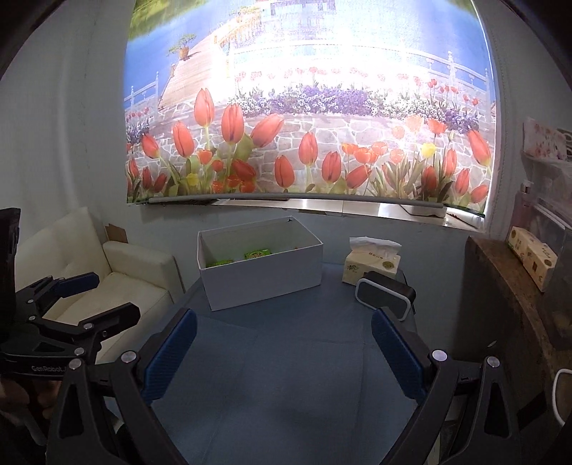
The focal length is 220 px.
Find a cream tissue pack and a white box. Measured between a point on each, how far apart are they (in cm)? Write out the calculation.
Cream tissue pack: at (370, 254), depth ~ 51.8 cm
White box: at (292, 267), depth ~ 50.2 cm
Gap across the image ~ 19.8 cm
Depth gap = 51.8 - 50.2 = 1.6 cm
Straight-line distance = sqrt(gap across the image**2 + depth gap**2) = sqrt(19.8**2 + 1.6**2) = 19.9 cm
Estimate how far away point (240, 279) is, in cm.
46.4
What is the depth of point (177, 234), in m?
0.913
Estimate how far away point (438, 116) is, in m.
0.442
